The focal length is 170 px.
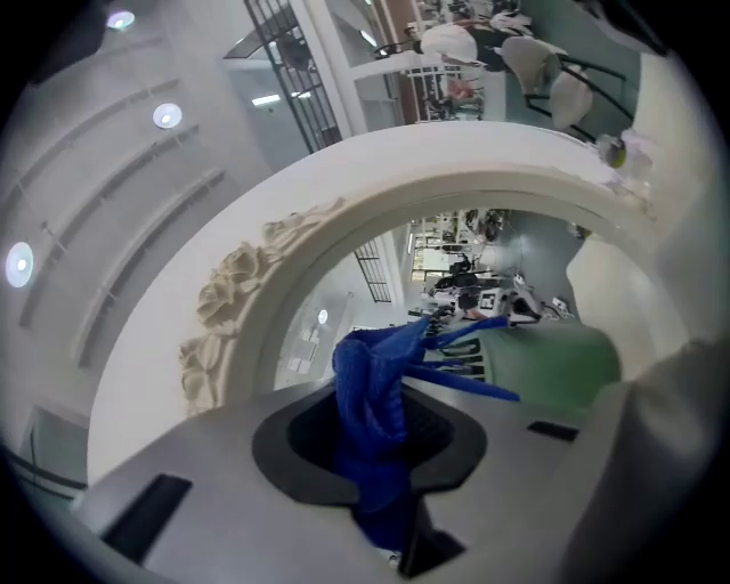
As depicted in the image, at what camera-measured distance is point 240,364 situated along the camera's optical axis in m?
0.118

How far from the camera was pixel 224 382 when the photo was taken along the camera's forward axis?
0.099m

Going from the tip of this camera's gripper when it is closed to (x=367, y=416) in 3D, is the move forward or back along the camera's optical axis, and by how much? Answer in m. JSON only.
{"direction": "back", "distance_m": 0.032}

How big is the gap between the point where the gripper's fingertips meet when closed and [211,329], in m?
0.142

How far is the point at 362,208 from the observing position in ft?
0.660

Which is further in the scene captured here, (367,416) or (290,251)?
(290,251)

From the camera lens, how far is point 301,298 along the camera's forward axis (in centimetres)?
19.7

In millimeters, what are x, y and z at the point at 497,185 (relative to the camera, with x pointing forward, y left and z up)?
(187, -190, 151)

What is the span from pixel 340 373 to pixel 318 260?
0.480 ft

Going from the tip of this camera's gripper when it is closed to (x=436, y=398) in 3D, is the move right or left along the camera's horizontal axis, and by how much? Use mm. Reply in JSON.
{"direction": "right", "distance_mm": 27}

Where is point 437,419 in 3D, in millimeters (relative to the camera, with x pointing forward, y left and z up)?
(62, -32, -57)

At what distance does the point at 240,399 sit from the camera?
0.105m

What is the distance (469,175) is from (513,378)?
49.6 cm

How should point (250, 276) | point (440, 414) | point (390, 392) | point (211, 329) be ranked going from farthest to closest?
point (250, 276)
point (211, 329)
point (390, 392)
point (440, 414)

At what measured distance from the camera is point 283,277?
0.170m

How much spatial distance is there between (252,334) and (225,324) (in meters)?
0.026

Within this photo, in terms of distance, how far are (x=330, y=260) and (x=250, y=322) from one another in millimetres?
117

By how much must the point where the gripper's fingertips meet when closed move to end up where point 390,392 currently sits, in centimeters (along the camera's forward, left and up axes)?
(-2.7, -0.6, -0.1)

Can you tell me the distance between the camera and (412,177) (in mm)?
201

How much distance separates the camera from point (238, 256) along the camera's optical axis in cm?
14.9

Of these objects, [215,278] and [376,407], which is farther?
[215,278]

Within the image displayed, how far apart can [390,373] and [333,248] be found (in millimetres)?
164

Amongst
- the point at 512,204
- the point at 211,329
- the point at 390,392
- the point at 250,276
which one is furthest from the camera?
the point at 512,204

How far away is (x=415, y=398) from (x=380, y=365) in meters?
0.024

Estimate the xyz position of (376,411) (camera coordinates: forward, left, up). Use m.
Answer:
(0.080, -0.006, -0.064)

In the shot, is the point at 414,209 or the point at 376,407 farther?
the point at 414,209

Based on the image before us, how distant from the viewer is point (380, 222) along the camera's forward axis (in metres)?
0.224
